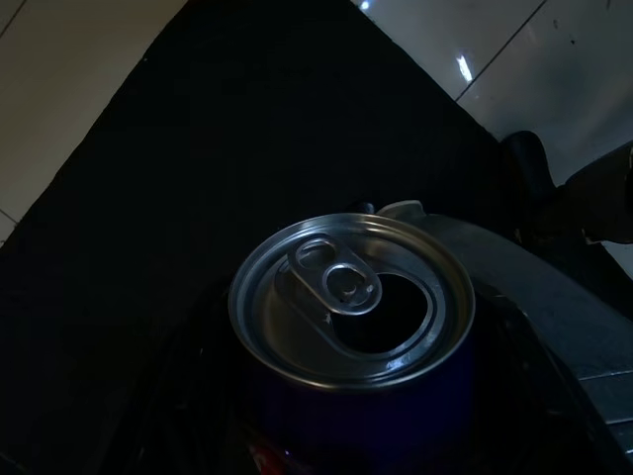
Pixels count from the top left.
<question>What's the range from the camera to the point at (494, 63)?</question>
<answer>The point at (494, 63) sits about 57.8 centimetres away.</answer>
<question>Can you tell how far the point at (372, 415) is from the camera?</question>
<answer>Depth: 6.7 centimetres.</answer>
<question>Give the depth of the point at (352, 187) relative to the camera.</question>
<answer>Its depth is about 58.4 centimetres.</answer>
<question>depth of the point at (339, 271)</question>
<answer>The depth is 8.4 centimetres.</answer>
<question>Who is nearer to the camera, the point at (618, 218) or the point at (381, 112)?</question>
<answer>The point at (618, 218) sits closer.</answer>
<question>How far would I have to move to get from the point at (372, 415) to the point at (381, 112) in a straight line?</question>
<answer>The distance is about 56.0 centimetres.</answer>
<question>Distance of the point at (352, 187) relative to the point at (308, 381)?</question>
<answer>That's roughly 52.9 centimetres.</answer>
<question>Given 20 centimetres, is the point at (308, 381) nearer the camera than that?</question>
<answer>yes</answer>
